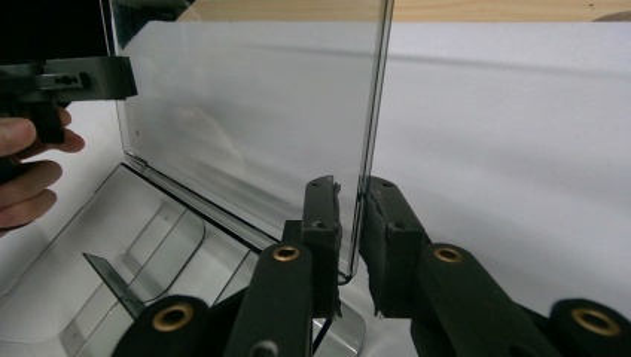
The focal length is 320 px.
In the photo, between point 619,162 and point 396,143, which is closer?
point 619,162

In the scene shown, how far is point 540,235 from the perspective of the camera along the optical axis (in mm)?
131

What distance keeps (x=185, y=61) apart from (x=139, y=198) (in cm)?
14.1

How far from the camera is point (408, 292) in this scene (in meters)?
0.07

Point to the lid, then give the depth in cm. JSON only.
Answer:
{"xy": [253, 112], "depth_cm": 13.0}

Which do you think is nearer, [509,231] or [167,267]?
[509,231]

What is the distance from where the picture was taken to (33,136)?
0.19m

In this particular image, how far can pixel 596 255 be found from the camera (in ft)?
0.40

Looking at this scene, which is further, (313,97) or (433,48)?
(433,48)

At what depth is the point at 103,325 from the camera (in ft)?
0.67

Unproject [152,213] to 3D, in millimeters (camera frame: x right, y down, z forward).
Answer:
(-121, 26, 241)

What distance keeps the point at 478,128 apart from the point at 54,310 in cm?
30.5

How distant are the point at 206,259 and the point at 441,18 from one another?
255mm

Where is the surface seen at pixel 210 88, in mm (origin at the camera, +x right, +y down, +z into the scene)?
(-50, -43, 154)

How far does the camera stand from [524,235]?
0.438ft

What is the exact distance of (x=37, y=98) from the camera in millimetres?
183

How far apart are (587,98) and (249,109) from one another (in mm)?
159

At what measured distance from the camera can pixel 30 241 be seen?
0.976ft
